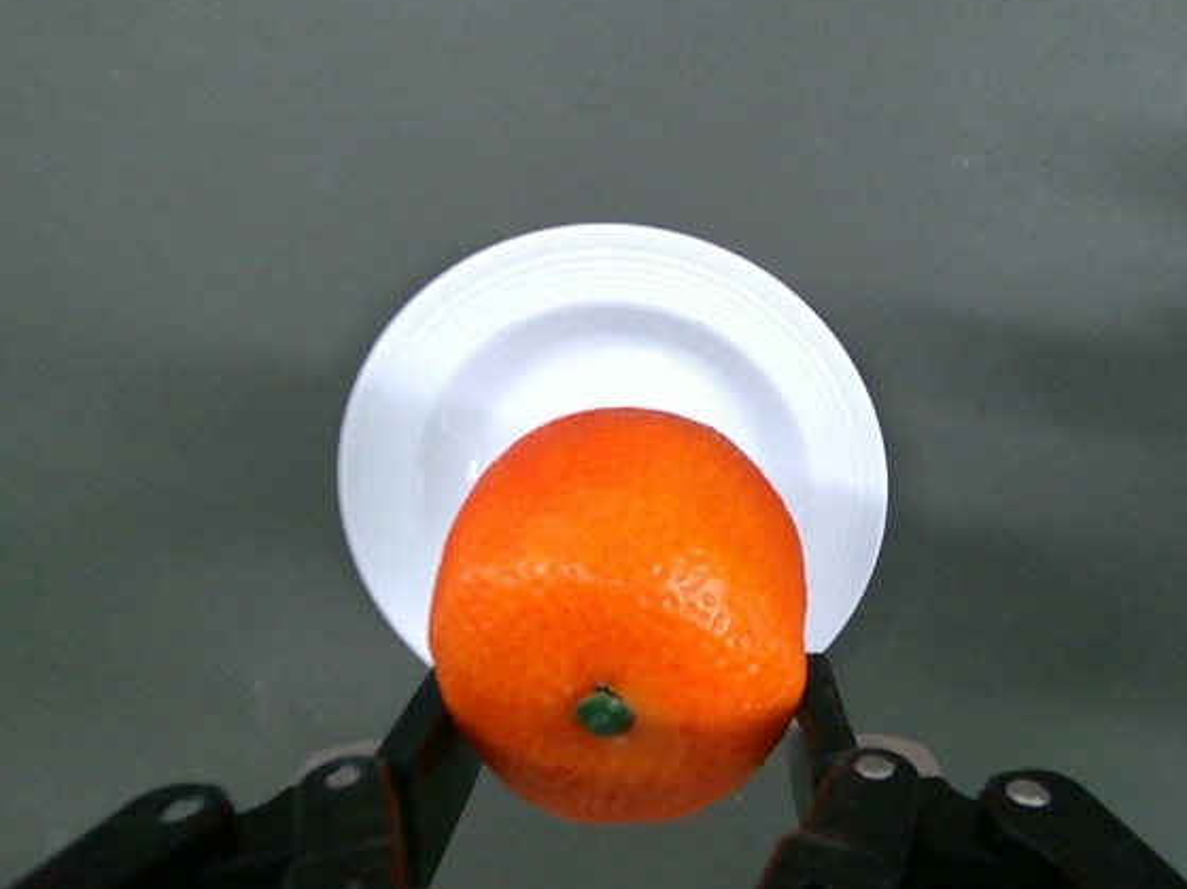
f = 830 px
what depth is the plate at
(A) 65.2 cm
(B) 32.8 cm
B
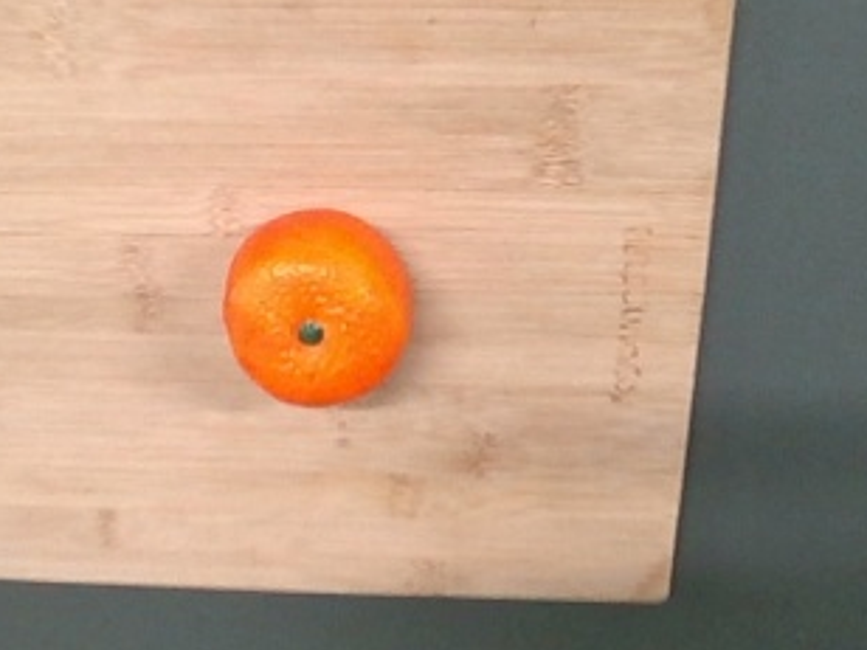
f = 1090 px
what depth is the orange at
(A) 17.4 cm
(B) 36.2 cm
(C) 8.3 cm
B
